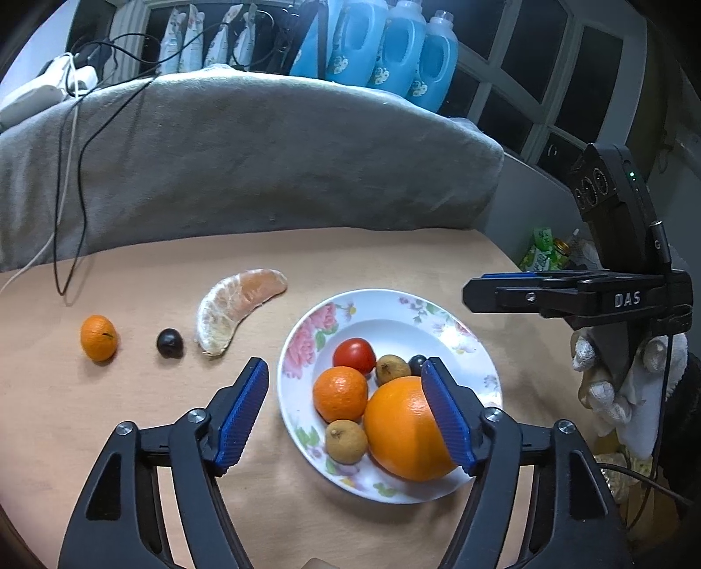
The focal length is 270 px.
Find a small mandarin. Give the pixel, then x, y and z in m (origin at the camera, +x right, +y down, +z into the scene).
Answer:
(340, 394), at (-0.003, 0.063, 0.158)

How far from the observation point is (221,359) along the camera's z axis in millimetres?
192

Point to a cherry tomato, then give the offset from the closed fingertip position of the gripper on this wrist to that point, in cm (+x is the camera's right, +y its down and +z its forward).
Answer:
(354,355), offset (0.6, 1.2, 6.3)

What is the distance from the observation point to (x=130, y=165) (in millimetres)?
185

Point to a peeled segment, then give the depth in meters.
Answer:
(232, 309), 0.214 meters

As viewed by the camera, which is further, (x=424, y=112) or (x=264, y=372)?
(x=424, y=112)

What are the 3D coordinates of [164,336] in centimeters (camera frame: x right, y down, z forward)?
(-13.9, 3.5, 17.2)

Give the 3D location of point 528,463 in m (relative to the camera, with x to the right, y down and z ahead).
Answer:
(0.061, 0.057, 0.061)

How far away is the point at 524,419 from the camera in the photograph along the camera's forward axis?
0.662 ft

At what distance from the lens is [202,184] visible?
0.795 feet

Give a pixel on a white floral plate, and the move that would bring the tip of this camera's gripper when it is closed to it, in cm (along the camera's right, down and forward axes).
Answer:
(307,346), offset (-2.8, 0.6, 6.7)

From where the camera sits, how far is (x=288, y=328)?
230 millimetres

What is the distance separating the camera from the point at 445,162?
0.341 m

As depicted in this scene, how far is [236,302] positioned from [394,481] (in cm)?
18.5

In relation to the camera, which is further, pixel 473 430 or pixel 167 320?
pixel 167 320

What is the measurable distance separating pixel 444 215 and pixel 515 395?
30.6 cm

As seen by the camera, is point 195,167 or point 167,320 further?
point 195,167

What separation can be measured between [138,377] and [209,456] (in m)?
0.153

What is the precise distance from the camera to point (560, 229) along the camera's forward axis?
68.7 cm

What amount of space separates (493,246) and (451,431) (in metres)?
0.452

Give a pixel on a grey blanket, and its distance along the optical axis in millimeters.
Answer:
(246, 158), 244 millimeters

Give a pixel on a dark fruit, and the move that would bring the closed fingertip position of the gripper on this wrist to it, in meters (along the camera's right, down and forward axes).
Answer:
[170,344], offset (-0.133, 0.006, 0.041)

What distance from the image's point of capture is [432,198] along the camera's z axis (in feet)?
1.262
